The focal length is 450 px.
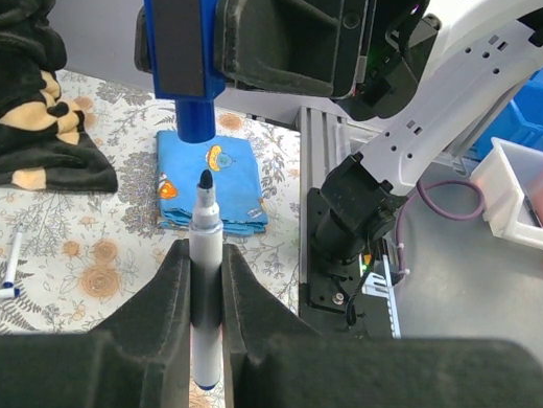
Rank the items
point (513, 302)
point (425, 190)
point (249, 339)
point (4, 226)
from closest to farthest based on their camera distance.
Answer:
1. point (249, 339)
2. point (4, 226)
3. point (513, 302)
4. point (425, 190)

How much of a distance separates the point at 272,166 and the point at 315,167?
2.93 inches

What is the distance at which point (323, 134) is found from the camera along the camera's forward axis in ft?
2.629

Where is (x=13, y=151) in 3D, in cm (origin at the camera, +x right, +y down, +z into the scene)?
(-33.4, -6.8, 54.1)

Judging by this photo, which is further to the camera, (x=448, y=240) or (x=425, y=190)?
(x=425, y=190)

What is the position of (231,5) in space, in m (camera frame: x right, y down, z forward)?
(-0.009, -0.041, 0.092)

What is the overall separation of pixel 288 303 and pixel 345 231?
0.367ft

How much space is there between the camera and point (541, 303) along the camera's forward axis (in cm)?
69.2

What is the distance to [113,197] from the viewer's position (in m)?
0.572

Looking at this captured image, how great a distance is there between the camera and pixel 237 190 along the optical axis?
62.6 cm

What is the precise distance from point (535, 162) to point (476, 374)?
0.885 metres

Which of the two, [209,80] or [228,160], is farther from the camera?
[228,160]

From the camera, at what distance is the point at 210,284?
0.121 meters

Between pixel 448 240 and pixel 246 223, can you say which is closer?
pixel 246 223

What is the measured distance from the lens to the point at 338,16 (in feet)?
0.506

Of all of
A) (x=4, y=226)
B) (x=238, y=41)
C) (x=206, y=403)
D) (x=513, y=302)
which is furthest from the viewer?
(x=513, y=302)

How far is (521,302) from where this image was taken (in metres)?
0.680

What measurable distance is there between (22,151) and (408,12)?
19.40 inches

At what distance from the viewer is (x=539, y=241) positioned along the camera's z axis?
0.723m

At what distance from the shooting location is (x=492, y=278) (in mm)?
695

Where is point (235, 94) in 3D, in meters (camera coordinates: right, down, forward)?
(-0.066, -0.194, 0.791)

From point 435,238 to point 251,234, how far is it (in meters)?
0.296

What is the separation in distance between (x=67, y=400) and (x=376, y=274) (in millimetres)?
622
